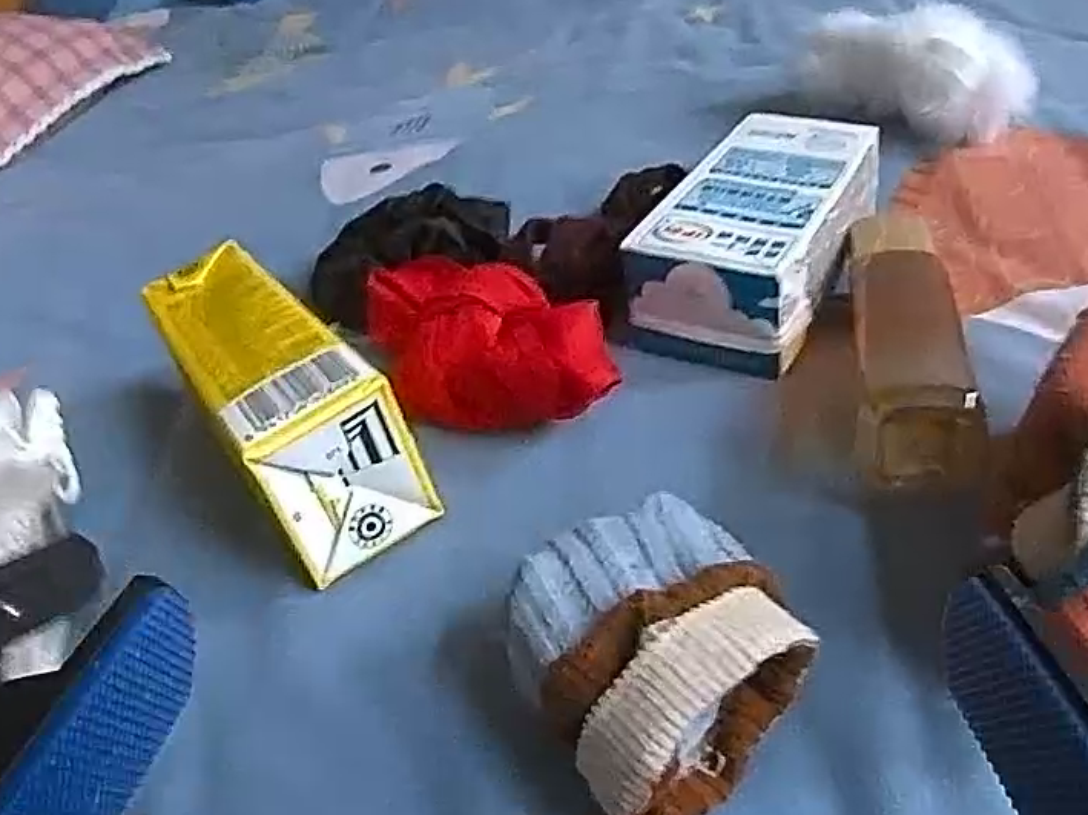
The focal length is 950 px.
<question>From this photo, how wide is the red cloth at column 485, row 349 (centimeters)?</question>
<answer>5.0 cm</answer>
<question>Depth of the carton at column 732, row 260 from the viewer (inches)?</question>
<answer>The carton at column 732, row 260 sits about 10.3 in away.</answer>
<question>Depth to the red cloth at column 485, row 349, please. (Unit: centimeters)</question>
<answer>It's roughly 25.9 cm from the lens.</answer>
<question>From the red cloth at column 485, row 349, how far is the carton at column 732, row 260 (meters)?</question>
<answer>Approximately 0.073 m.</answer>
